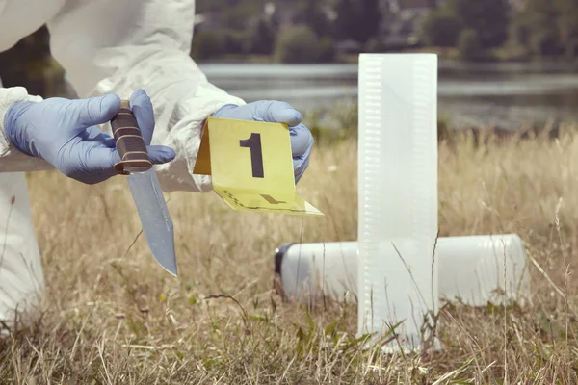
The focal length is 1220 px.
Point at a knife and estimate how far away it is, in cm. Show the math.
Position in the image: (144, 187)
Endpoints: (120, 102), (174, 275)
Size in the image = sqrt((174 - 120)**2 + (275 - 102)**2) = 181 px
Actual size ~ 20.0 cm
Depth = focal length * actual size / size in the image = 1220 * 20.0 / 181 = 134.8 cm
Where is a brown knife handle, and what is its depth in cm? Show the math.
Position in the image: (129, 141)
Endpoints: (120, 101), (135, 171)
Size in the image = sqrt((135 - 120)**2 + (171 - 101)**2) = 72 px
Actual size ~ 7.9 cm
Depth = focal length * actual size / size in the image = 1220 * 7.9 / 72 = 133.9 cm
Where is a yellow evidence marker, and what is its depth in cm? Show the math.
Position in the image: (250, 166)
Endpoints: (204, 126), (322, 215)
Size in the image = sqrt((322 - 204)**2 + (215 - 126)**2) = 148 px
Actual size ~ 16.5 cm
Depth = focal length * actual size / size in the image = 1220 * 16.5 / 148 = 136.0 cm
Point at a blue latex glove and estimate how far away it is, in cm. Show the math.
Position in the image: (79, 134)
Endpoints: (6, 130), (173, 151)
Size in the image = sqrt((173 - 6)**2 + (151 - 130)**2) = 168 px
Actual size ~ 19.5 cm
Depth = focal length * actual size / size in the image = 1220 * 19.5 / 168 = 141.6 cm
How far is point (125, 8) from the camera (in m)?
1.796
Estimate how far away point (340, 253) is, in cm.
211.9
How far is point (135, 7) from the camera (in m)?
1.800
